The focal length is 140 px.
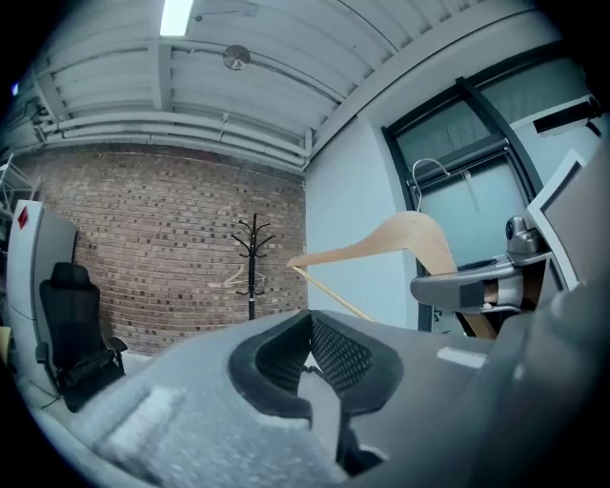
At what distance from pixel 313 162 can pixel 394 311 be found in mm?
1868

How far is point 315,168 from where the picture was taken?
1.717 meters

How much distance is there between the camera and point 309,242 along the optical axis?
5.535 ft

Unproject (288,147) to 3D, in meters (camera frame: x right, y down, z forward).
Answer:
(-0.187, -0.986, 1.330)

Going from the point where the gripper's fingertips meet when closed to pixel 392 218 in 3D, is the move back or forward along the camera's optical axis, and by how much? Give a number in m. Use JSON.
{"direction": "forward", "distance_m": 0.044}

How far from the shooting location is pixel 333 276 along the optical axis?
1284 mm

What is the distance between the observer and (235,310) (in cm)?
119.6

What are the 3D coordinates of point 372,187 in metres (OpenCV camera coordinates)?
(0.494, -0.412, 0.986)

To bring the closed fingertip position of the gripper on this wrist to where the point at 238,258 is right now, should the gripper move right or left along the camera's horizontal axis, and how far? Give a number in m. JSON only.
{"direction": "left", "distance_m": 0.659}

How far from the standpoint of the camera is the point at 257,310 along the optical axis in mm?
1299

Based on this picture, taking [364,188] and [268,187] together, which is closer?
[364,188]

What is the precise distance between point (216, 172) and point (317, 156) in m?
1.225

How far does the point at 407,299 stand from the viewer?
0.723 meters

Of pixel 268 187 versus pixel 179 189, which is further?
pixel 268 187

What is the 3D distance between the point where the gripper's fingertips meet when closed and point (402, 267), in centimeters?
87.4

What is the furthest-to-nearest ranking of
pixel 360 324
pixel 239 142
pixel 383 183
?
pixel 239 142
pixel 383 183
pixel 360 324

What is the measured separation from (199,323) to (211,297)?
26.3 centimetres

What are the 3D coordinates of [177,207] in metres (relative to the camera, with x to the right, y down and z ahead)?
(-1.212, -0.328, 1.071)

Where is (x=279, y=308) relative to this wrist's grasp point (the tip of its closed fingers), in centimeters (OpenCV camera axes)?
(-28.6, 64.3, 130.4)

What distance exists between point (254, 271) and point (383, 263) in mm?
997

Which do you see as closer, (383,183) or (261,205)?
(383,183)

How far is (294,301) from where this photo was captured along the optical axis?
59.64 inches

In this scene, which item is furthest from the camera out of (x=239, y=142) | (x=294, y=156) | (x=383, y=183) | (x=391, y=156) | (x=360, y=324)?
(x=294, y=156)

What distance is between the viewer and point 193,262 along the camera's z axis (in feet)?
3.549

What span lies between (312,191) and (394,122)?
47.49 inches

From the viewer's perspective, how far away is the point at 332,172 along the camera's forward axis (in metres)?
1.414

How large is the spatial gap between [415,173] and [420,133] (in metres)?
0.602
